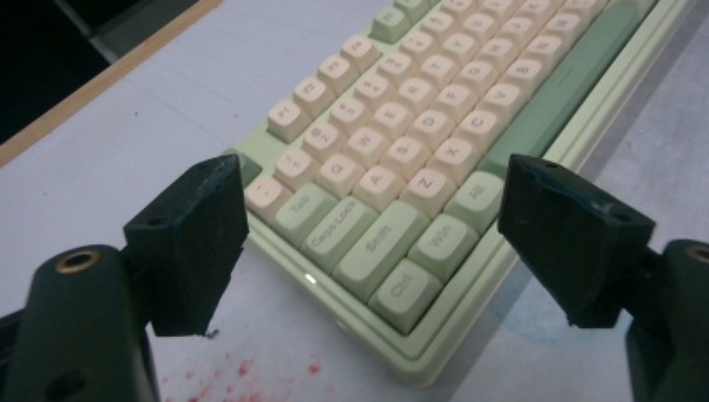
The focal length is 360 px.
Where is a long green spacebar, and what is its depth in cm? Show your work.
Position in the image: (530, 134)
Edges: (549, 78), (579, 102)
Apparent size = sqrt((579 - 549)**2 + (102 - 78)**2) = 38 px
Real size ~ 1.7 cm
Distance from the camera = focal length * real size / apparent size = 360 * 1.7 / 38 = 16.1 cm
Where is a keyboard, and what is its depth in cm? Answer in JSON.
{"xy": [474, 81], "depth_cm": 17.1}
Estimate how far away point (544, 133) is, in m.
0.15
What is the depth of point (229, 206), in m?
0.10
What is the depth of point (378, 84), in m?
0.18
